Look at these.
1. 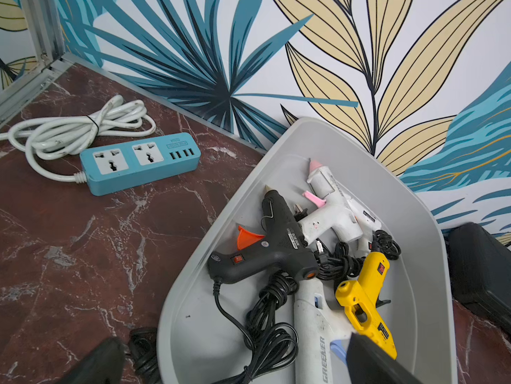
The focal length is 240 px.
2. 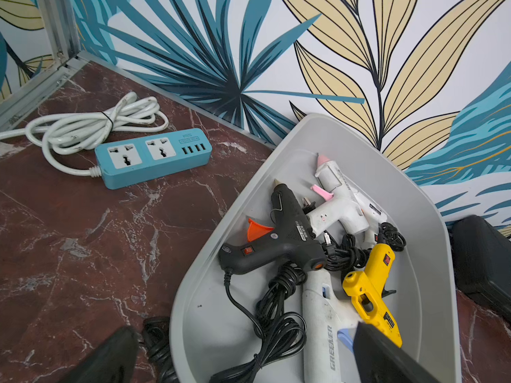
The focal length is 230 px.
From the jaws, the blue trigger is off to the right as seen in the photo.
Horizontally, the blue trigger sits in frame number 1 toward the right.
